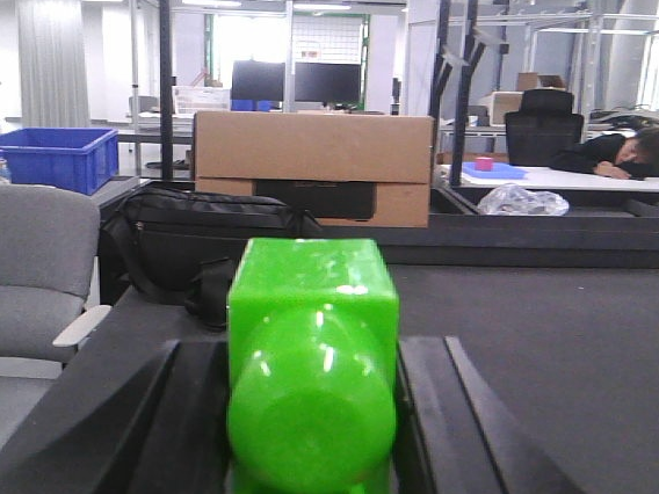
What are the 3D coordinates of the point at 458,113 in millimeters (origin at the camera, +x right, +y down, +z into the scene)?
(460, -479, 2053)

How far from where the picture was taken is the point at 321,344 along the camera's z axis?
8.6cm

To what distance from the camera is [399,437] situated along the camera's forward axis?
0.090m

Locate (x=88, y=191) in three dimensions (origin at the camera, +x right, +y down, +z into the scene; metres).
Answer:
(-0.669, -0.153, 1.565)

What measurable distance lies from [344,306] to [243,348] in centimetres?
1.7

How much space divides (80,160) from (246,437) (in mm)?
1606

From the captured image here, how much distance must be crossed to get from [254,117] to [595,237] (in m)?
0.684

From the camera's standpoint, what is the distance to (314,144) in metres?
1.063

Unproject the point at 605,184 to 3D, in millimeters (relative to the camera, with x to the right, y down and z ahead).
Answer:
(1095, -251, 2354)

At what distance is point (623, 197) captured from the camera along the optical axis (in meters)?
2.174

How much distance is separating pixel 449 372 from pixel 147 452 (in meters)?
0.047

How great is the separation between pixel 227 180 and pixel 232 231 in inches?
6.51

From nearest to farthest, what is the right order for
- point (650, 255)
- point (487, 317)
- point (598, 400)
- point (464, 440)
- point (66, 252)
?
1. point (464, 440)
2. point (598, 400)
3. point (487, 317)
4. point (650, 255)
5. point (66, 252)

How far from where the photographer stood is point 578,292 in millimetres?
1010

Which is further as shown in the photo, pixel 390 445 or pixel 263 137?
pixel 263 137

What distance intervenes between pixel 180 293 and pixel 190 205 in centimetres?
14.4

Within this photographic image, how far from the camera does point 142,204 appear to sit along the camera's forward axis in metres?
0.917

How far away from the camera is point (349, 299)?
93 mm

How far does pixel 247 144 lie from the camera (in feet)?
3.453

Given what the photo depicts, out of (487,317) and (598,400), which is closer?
(598,400)

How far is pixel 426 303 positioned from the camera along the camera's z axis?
93.5 cm

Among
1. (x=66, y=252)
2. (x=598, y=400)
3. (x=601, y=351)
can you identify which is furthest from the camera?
(x=66, y=252)

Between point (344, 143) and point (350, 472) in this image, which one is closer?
point (350, 472)
